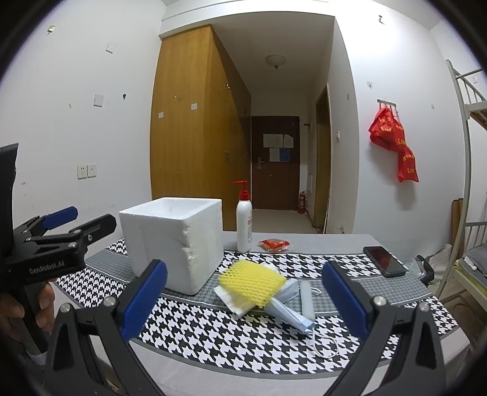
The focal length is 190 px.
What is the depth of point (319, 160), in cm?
266.7
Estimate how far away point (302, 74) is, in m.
2.470
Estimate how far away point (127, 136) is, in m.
1.272
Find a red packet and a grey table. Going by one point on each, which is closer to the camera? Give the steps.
Red packet: pixel (275, 244), depth ≈ 51.8 cm
Grey table: pixel (320, 241), depth ≈ 58.1 cm
Compare the depths: 51.8 < 58.1
Closer to the camera: red packet
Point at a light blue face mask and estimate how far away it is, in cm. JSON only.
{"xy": [288, 309], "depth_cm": 23.9}
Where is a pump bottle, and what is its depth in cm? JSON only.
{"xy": [244, 225], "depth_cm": 50.2}
